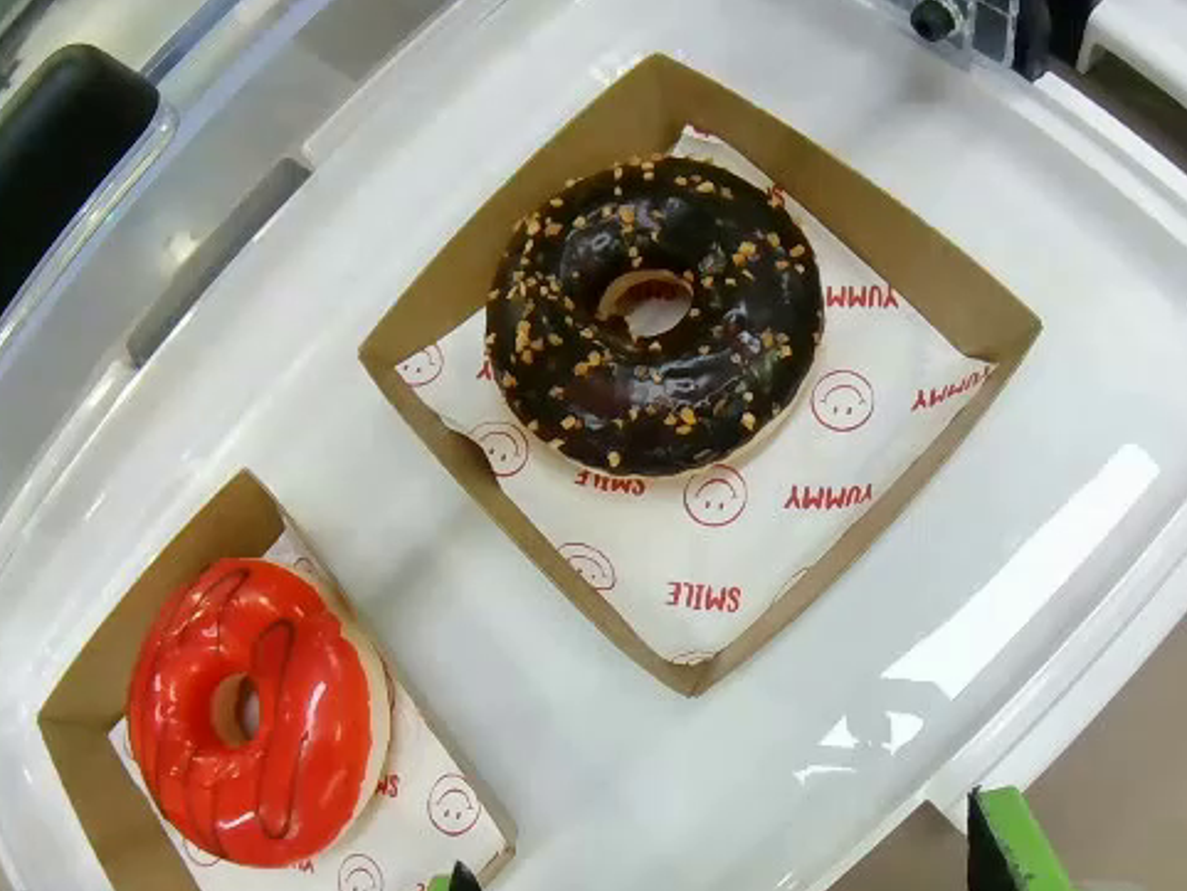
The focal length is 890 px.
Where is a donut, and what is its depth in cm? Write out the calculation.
Pixel: (652, 406)
Edges: (510, 245), (799, 389)
Size in pixels = √((799 - 510)² + (389 - 245)²) = 323 px
Physical size ≈ 8.8 cm
Distance = focal length × physical size / size in pixels = 890 × 8.8 / 323 = 24.2 cm
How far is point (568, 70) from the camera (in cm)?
28.0
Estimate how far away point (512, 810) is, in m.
0.24
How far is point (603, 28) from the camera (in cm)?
28.0
